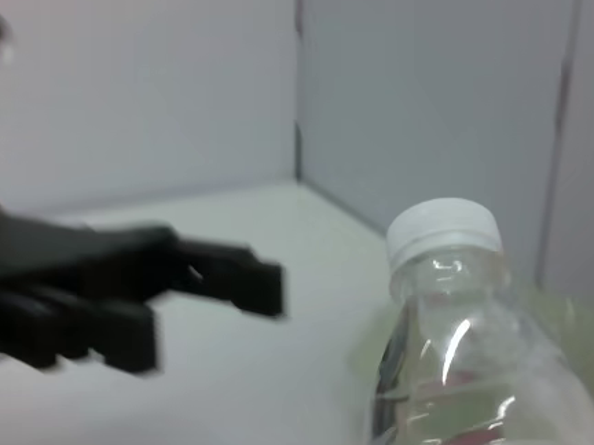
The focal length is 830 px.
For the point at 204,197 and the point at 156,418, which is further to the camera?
the point at 204,197

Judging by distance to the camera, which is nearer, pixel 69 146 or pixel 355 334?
pixel 355 334

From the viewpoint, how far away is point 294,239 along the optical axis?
0.835m

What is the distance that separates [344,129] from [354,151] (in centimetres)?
2.7

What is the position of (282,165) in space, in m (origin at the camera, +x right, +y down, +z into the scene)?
(-0.017, -0.068, 0.986)

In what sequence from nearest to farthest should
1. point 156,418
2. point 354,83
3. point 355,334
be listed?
1. point 156,418
2. point 355,334
3. point 354,83

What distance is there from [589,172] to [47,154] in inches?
21.27

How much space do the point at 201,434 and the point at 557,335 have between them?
258 mm

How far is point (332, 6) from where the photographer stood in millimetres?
848

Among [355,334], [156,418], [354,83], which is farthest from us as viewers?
[354,83]

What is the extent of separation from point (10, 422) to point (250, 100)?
49.4 centimetres

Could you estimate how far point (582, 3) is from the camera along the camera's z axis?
0.559m

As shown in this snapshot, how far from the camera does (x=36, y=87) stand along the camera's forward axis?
0.833 metres

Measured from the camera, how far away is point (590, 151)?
0.577 meters

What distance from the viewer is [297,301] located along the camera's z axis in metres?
0.708

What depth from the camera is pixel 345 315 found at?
2.261 ft

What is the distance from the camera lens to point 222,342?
2.106ft

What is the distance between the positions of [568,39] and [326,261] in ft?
1.021

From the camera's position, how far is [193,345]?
63.8cm

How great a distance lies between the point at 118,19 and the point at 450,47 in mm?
343

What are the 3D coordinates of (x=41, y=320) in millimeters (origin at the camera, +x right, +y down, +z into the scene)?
(-92, 35, 302)

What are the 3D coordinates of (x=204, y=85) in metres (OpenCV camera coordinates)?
(-0.101, -0.148, 0.906)

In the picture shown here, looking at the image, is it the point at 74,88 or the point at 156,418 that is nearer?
the point at 156,418
